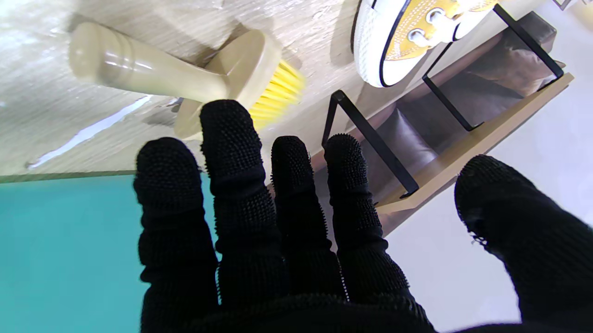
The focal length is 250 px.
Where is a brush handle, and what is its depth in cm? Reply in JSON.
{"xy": [139, 71], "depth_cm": 9.8}
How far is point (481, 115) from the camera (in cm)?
54.9
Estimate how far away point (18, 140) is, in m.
0.117
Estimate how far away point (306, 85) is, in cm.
25.6
